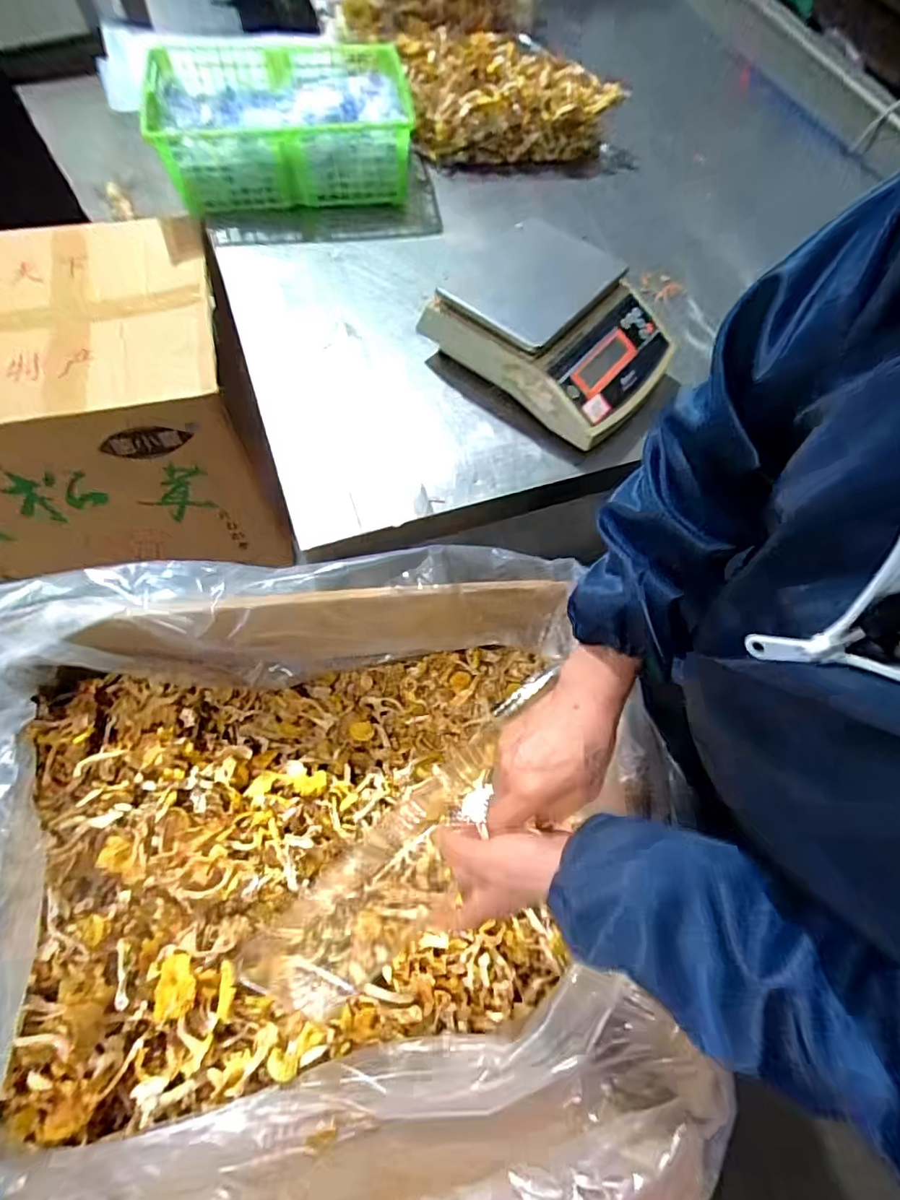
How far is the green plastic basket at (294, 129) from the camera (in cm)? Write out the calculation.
Edges: (140, 131), (414, 120)
Actual span ≈ 39.1 cm
Apparent span = sqrt((414 - 140)^2 + (131 - 120)^2) = 274 px
Focal length ≈ 520 px
Distance from the camera = focal length * actual span / apparent span = 520 * 39.1 / 274 = 74.2 cm
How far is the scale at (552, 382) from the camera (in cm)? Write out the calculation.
Edges: (436, 290), (623, 424)
Actual span ≈ 26.2 cm
Apparent span = sqrt((623 - 436)^2 + (424 - 290)^2) = 230 px
Distance from the camera = focal length * actual span / apparent span = 520 * 26.2 / 230 = 59.2 cm
